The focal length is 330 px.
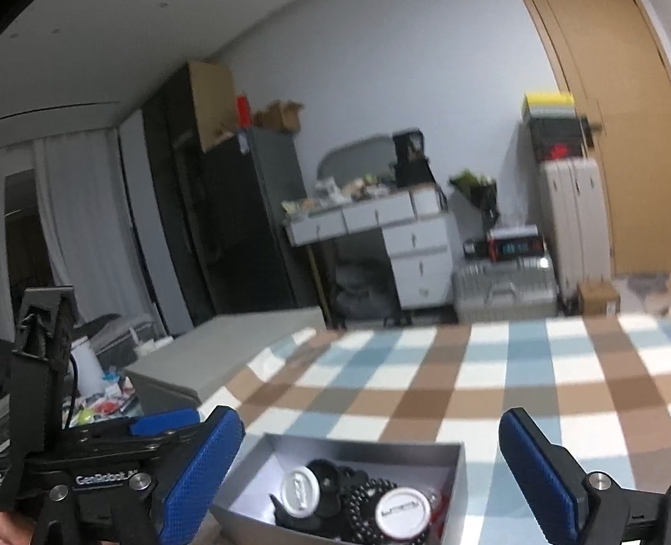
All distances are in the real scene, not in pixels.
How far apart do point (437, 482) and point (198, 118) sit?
2703 mm

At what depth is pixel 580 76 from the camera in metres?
1.365

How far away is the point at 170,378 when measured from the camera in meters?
0.551

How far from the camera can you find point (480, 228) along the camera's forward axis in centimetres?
187.4

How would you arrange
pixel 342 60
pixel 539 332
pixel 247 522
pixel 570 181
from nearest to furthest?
pixel 247 522 → pixel 539 332 → pixel 570 181 → pixel 342 60

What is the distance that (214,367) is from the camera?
551 mm

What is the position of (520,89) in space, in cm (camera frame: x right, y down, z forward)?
(107.1, -117.1, 158.6)

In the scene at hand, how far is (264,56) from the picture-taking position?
7.656 ft

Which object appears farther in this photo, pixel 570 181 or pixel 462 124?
pixel 462 124

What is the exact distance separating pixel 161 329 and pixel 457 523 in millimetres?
3404

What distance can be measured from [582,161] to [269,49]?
2.419 meters

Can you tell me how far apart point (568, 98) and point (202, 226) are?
101.84 inches

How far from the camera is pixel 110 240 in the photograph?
2.935 meters

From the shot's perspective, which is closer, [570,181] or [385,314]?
[570,181]

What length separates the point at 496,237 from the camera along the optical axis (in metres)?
1.294

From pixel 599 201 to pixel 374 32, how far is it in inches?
71.83

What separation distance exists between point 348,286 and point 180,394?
164.3cm

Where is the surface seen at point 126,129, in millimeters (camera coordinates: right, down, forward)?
(-2144, -1513, 2677)

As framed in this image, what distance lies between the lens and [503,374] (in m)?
0.366

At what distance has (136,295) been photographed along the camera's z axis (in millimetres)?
3099

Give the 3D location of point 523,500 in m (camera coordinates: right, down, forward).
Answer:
(0.142, 0.173, 0.180)

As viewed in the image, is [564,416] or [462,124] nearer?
[564,416]

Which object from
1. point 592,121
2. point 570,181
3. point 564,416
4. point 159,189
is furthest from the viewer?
point 159,189
